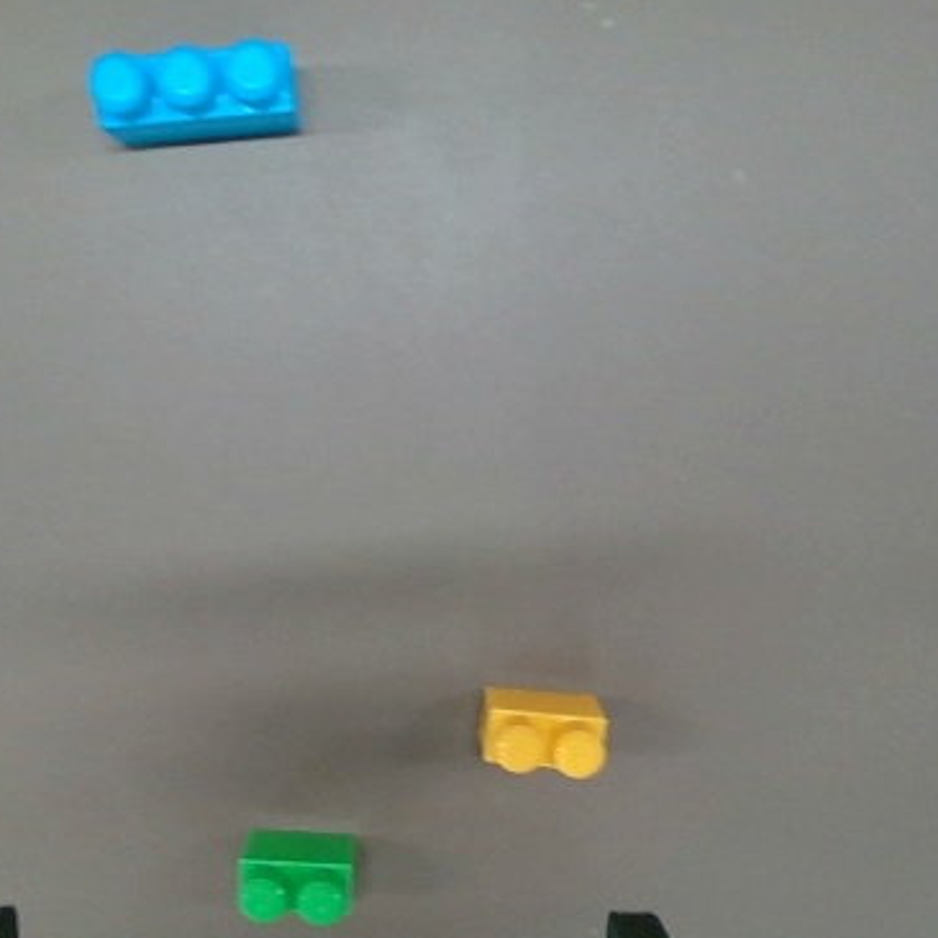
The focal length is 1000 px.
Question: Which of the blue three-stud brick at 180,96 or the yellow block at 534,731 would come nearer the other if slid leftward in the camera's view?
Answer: the yellow block

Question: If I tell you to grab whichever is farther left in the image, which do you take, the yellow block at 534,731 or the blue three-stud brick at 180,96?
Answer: the blue three-stud brick

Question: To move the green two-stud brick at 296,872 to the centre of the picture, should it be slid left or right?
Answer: right

